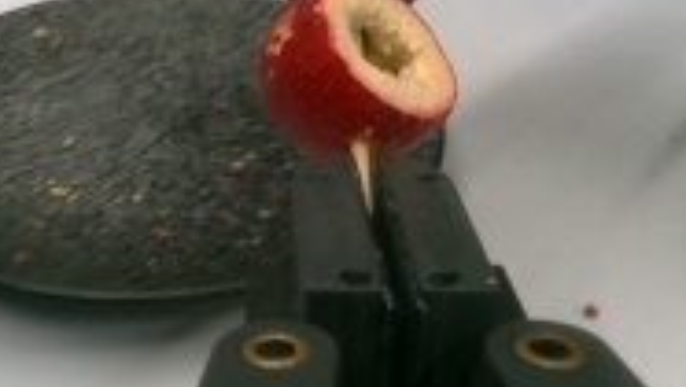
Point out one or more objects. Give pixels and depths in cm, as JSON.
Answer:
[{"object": "thin wooden skewer", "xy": [363, 164], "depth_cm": 11.0}]

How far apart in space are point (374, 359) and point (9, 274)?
0.536 feet

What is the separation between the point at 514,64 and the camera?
38.5 cm

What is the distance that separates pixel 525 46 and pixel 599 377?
353 millimetres

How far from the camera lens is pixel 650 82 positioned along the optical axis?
378 mm

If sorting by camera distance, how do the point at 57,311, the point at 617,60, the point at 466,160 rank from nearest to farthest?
1. the point at 57,311
2. the point at 466,160
3. the point at 617,60

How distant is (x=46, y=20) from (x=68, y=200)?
0.395 ft

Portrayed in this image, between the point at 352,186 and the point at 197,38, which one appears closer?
the point at 352,186

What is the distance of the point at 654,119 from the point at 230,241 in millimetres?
202

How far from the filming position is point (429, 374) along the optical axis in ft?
0.258

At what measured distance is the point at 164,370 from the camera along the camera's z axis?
0.724 ft

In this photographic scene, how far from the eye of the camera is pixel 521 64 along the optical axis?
386 mm

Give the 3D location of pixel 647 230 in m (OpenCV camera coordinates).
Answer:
(0.106, 0.013, 0.290)

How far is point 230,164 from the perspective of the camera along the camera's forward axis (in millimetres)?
286

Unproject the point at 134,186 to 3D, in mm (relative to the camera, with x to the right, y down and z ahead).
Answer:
(-72, -3, 271)

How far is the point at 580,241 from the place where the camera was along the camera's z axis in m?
0.283

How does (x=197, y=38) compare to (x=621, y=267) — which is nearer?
(x=621, y=267)

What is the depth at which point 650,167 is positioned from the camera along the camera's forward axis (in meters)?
0.322
